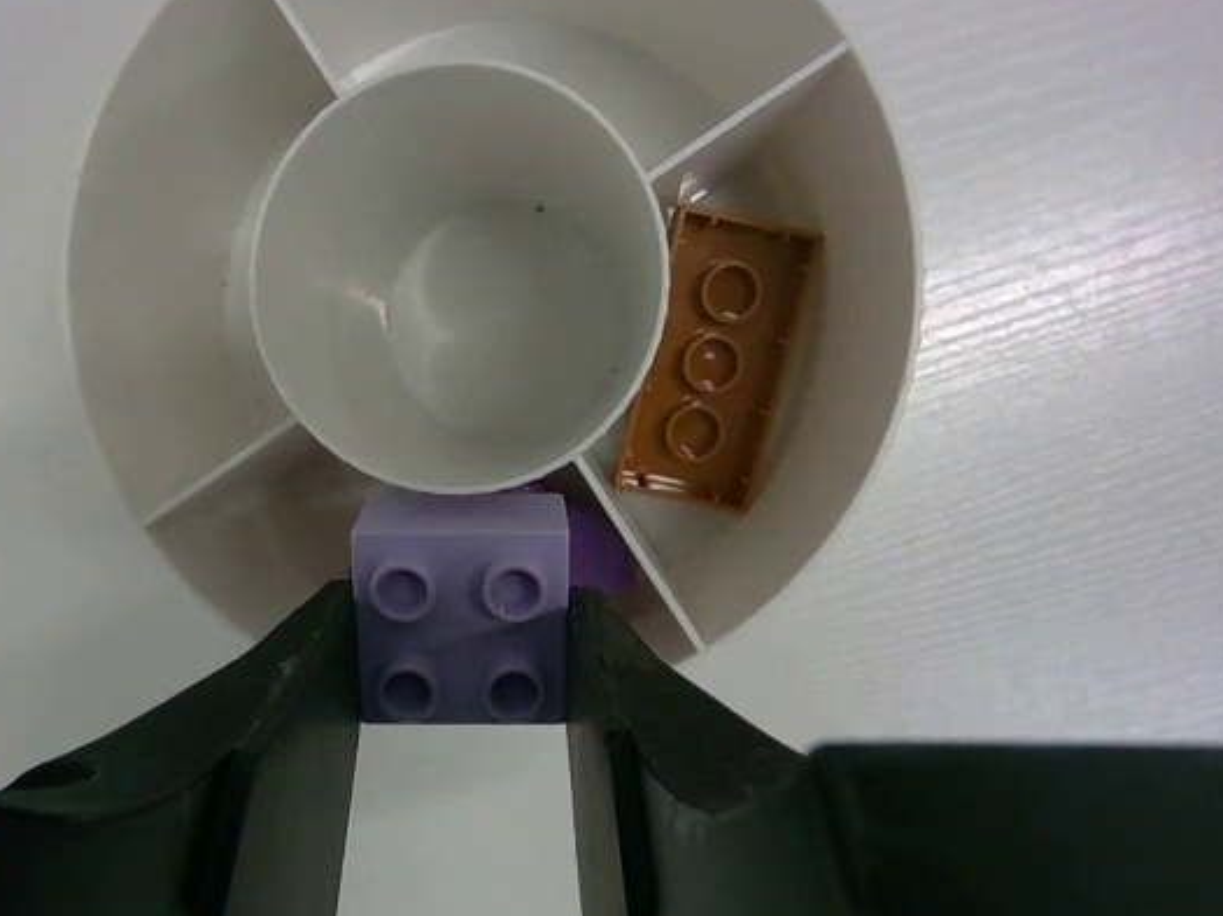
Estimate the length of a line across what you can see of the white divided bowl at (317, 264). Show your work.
True size ≈ 14.8 cm
Opposite edges: (71, 297), (918, 297)
Size in pixels = 918 − 71 = 847 px
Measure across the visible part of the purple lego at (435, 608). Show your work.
True size ≈ 3.1 cm
Opposite edges: (357, 608), (564, 608)
Size in pixels = 564 − 357 = 207 px
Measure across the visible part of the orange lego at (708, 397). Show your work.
True size ≈ 6.2 cm
Opposite edges: (685, 500), (749, 220)
Size in pixels = √((749 − 685)² + (500 − 220)²) = 287 px
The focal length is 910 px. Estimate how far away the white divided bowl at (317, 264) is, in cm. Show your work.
Depth = focal length × true size / size in pixels = 910 × 14.8 / 847 = 15.9 cm
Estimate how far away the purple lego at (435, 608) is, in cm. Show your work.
Depth = focal length × true size / size in pixels = 910 × 3.1 / 207 = 13.6 cm
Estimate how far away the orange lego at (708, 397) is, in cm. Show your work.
Depth = focal length × true size / size in pixels = 910 × 6.2 / 287 = 19.7 cm
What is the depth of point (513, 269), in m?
0.219
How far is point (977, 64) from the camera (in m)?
0.224
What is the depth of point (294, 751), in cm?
10.0
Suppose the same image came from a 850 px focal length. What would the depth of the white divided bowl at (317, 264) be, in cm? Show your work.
Depth = focal length × true size / size in pixels = 850 × 14.8 / 847 = 14.9 cm
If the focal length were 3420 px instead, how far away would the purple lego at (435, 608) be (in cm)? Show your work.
Depth = focal length × true size / size in pixels = 3420 × 3.1 / 207 = 51.2 cm
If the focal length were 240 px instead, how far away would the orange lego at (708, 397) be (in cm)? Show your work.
Depth = focal length × true size / size in pixels = 240 × 6.2 / 287 = 5.2 cm
